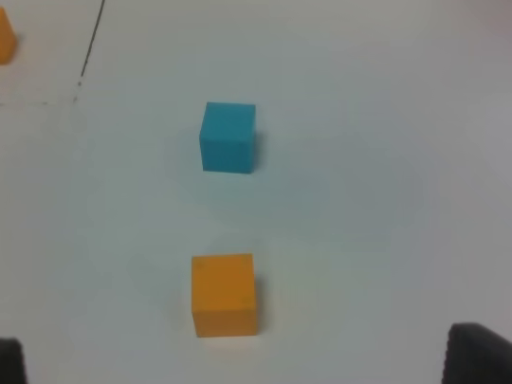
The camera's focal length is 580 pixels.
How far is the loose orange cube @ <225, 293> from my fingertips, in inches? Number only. 9.6
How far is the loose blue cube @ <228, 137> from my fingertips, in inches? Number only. 13.3
